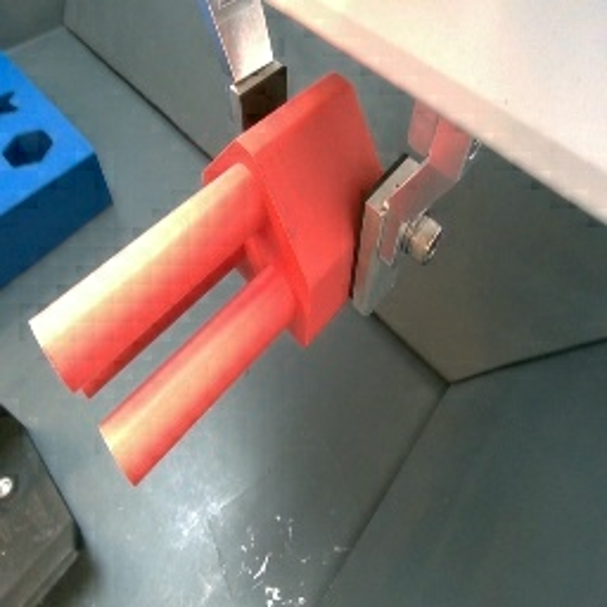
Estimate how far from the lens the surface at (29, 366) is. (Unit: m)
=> I'd estimate 0.302 m.
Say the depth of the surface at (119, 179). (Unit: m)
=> Maybe 0.403 m.
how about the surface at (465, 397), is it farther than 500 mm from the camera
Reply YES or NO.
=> NO
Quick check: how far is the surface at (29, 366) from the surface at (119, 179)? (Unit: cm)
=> Around 17.6 cm.
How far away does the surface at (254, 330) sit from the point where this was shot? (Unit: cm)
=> Around 11.4 cm.
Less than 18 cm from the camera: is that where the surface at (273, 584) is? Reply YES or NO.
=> NO
